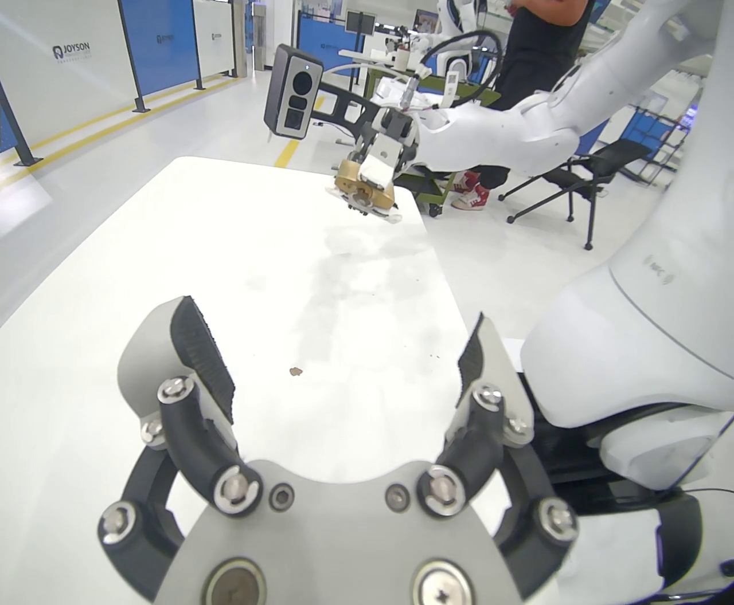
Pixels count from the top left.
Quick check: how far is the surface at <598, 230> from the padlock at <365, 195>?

337.9cm.

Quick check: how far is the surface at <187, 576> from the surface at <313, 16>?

667.2cm.

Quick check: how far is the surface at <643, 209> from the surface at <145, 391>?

523.6cm.

